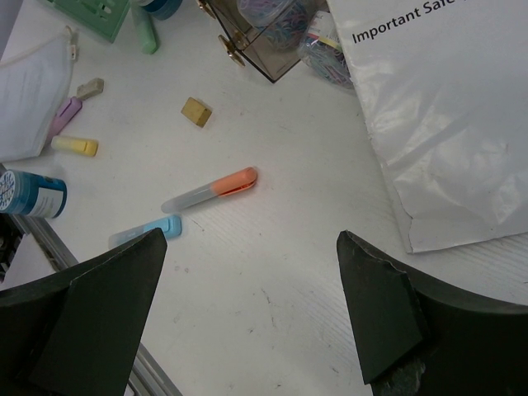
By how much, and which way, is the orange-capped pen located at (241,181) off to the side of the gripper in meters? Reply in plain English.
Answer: The lateral shift required before the jaws line up with the orange-capped pen is 0.017 m to the left.
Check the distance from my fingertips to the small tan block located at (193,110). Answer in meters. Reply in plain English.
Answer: The separation between the fingertips and the small tan block located at (193,110) measures 0.260 m.
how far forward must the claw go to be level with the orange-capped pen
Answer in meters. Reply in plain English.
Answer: The axial distance from the jaws to the orange-capped pen is 0.130 m.
